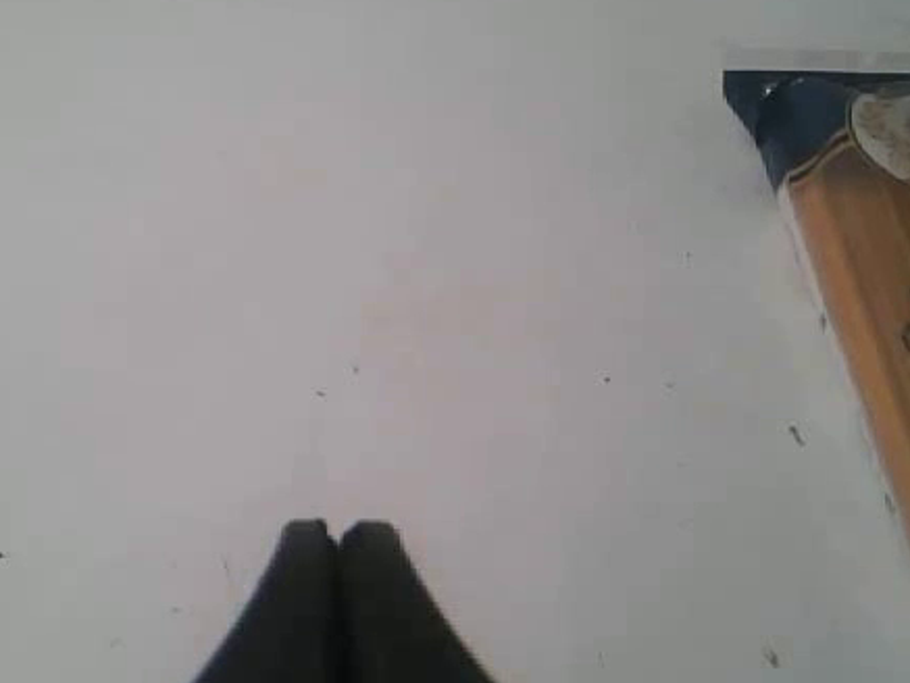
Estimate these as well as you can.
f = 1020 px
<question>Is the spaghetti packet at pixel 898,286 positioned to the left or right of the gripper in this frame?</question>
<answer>Right, as far as I can tell.</answer>
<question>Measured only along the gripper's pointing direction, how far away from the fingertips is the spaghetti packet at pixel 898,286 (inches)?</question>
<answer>Looks like 7.6 in.</answer>
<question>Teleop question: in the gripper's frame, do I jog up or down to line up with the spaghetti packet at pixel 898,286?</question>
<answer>It's down in the gripper's frame.</answer>
